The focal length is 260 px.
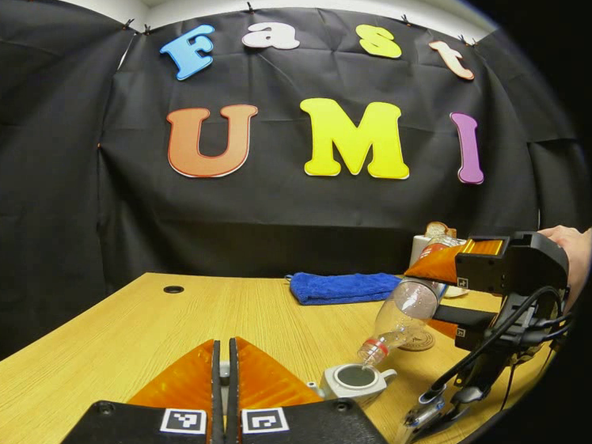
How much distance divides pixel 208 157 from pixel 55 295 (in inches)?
28.44

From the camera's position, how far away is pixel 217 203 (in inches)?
29.34

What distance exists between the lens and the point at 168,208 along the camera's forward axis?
72.9 centimetres

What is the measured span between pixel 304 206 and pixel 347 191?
15.0 cm

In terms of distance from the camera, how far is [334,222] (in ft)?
2.52

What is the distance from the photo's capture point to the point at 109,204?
70.4 cm

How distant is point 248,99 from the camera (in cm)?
79.0

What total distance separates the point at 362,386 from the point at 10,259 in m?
0.84

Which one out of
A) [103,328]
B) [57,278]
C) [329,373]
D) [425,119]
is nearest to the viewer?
[329,373]

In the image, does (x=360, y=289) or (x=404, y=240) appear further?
(x=404, y=240)

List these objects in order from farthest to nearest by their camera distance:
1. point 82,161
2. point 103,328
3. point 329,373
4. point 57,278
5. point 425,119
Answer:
point 425,119 → point 82,161 → point 57,278 → point 103,328 → point 329,373

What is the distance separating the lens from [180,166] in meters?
0.74

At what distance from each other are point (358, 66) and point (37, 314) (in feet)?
4.87

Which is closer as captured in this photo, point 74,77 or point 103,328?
point 103,328

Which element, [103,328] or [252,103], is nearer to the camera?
[103,328]

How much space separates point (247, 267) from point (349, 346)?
0.47 metres

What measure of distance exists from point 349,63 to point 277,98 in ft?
1.17

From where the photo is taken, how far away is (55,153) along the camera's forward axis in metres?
0.49

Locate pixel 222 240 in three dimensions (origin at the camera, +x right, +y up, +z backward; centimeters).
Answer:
(-22.3, -6.3, -74.8)

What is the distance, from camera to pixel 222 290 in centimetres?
61.0

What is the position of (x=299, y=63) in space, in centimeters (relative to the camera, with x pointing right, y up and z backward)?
(6.4, 67.0, -78.2)

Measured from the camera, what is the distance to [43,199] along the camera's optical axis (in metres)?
0.46

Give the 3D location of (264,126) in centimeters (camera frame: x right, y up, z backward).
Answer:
(-8.6, 35.8, -77.6)
